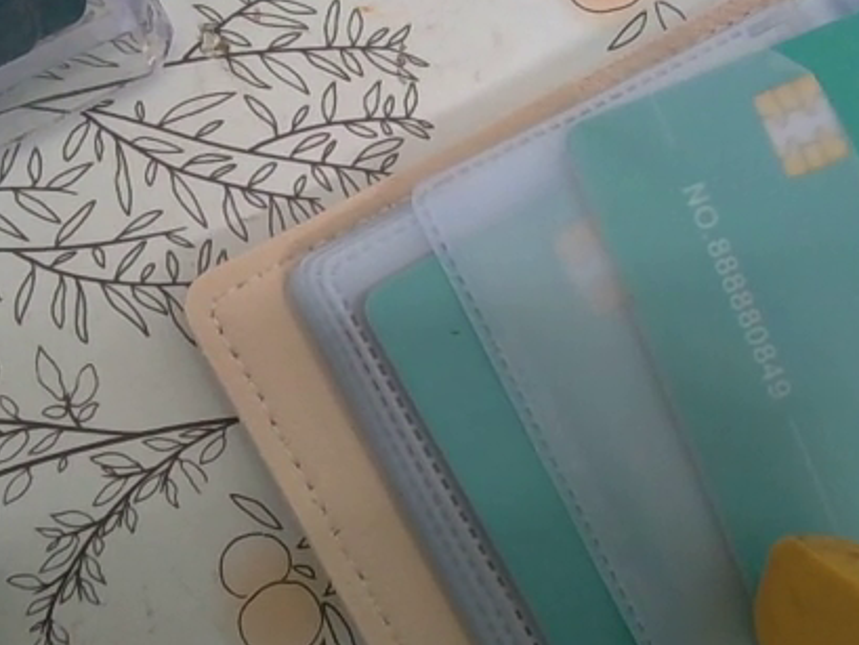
Input: Starting from the centre of the picture, which direction leads away from the teal credit card at 803,206, right or left?
Output: left
Input: Judged from the camera's view, is the sentence 'the teal credit card at 803,206 is not on the gripper's left' false or true?
Output: true
